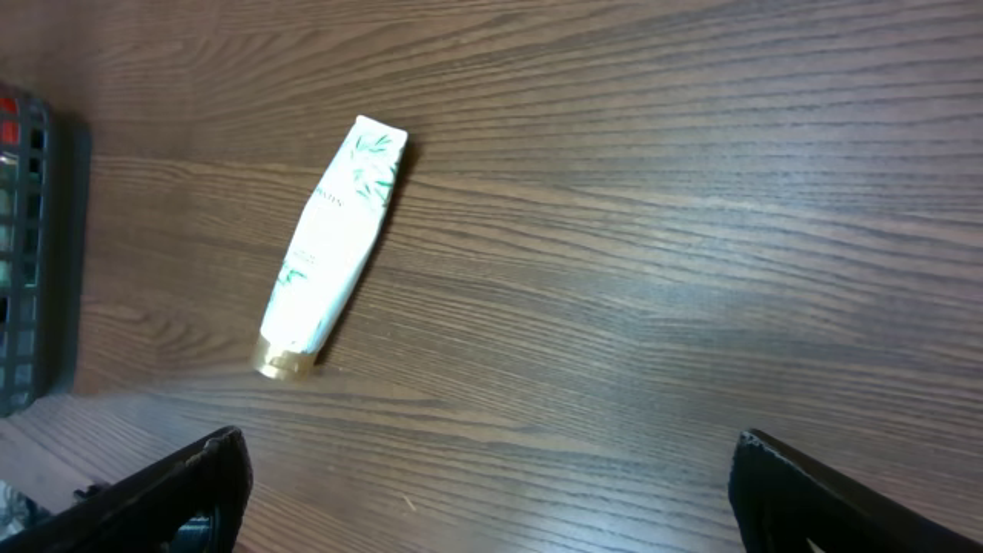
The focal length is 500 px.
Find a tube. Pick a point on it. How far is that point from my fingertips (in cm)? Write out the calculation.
Where the fingertips would meet: at (485, 457), depth ≈ 9.5 cm
Tube: at (335, 232), depth ≈ 37.5 cm
Ahead = object depth - fingertip depth = 37.5 - 9.5 = 28.0 cm
Right of the fingertips ≈ -11.4 cm
Down from the fingertips ≈ -6.6 cm
Straight-line distance = √(ahead² + right² + down²) = √(28.0² + (-11.4)² + (-6.6)²) = 30.9 cm
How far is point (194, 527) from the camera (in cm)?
8.1
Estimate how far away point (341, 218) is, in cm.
37.5
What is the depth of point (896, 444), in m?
0.255
